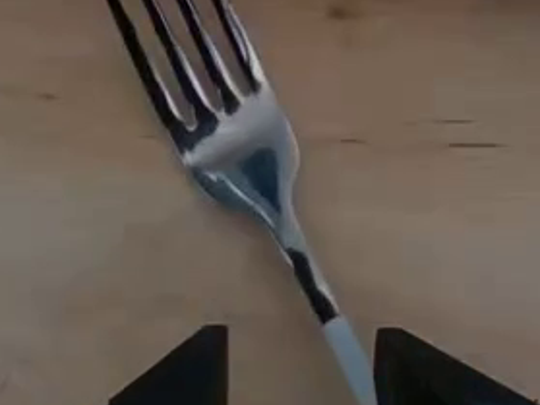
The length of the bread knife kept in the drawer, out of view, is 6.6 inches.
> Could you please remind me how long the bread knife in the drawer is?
The bread knife in the drawer is 6.6 inches long.
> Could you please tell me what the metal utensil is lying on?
A light wooden surface
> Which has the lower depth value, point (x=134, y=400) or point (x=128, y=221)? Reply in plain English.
Between point (x=134, y=400) and point (x=128, y=221), the one that comes first in depth is point (x=134, y=400).
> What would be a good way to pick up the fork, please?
Grip it by the handle, away from the tines
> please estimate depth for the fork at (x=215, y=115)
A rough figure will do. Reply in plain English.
As far as I can tell, the fork at (x=215, y=115) is 12 cm from the camera.
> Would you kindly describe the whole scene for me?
A shiny metal fork lies diagonally on a light brown wooden surface with a few dark grain marks. Its tines point toward the upper left, and its handle runs down between two dark gripper fingers at the bottom edge.
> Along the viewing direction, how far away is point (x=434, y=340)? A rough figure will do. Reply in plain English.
The distance between the lens and point (x=434, y=340) is 12 cm.
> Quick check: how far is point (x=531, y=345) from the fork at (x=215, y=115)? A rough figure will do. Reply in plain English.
The estimated distance from the fork at (x=215, y=115) to point (x=531, y=345) is 8 cm.
